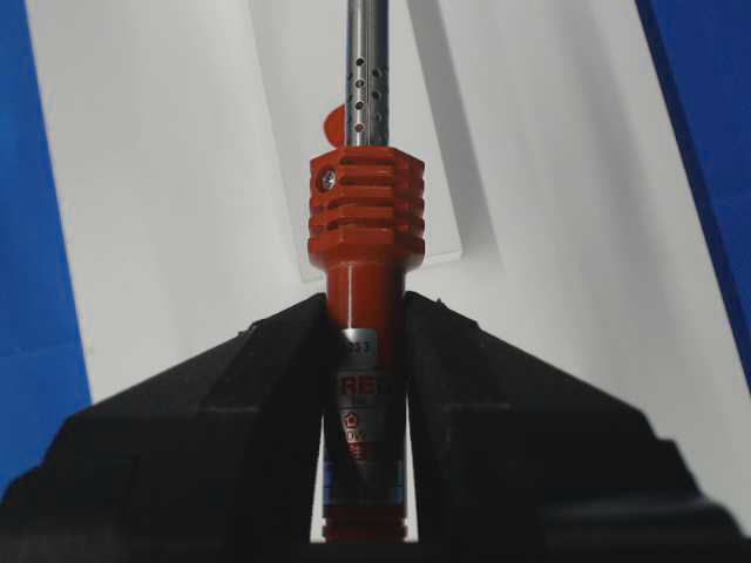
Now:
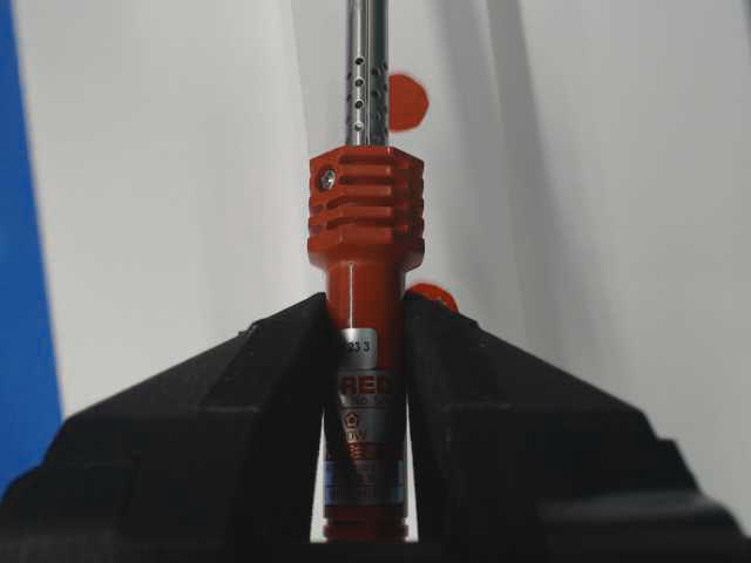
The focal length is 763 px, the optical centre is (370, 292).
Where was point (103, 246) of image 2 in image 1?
[96, 123]
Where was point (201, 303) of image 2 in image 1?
[178, 159]
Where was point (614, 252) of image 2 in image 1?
[512, 86]
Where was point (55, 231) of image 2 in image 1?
[57, 115]
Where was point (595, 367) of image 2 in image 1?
[505, 178]
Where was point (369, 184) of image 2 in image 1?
moved
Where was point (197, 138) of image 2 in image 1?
[167, 31]
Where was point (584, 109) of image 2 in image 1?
out of view
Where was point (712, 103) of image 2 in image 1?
out of view
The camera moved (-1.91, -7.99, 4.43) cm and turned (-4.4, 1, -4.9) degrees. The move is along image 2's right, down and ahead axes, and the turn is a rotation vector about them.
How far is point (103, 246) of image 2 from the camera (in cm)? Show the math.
In image 1: (96, 123)
Lens distortion: small
Corrected for the turn = (96, 123) rotated by (4.4, -1, 4.9) degrees = (93, 35)
Shift in y = 35 - 246 = -211 px
Pixels from centre = 35 - 292 = -257 px
Depth = (focal length × move down - pixels from centre × move ahead) / shift = (763 × (-7.99) - (-257) × 4.43) / (-211) = (-6096.37 - (-1138.51)) / (-211) = -4957.86 / (-211) = 23.5 cm
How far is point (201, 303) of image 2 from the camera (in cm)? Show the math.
In image 1: (178, 159)
Lens distortion: small
Corrected for the turn = (178, 159) rotated by (4.4, -1, 4.9) degrees = (175, 80)
Shift in y = 80 - 303 = -223 px
Pixels from centre = 80 - 292 = -212 px
Depth = (focal length × move down - pixels from centre × move ahead) / shift = (763 × (-7.99) - (-212) × 4.43) / (-223) = (-6096.37 - (-939.16)) / (-223) = -5157.21 / (-223) = 23.1 cm
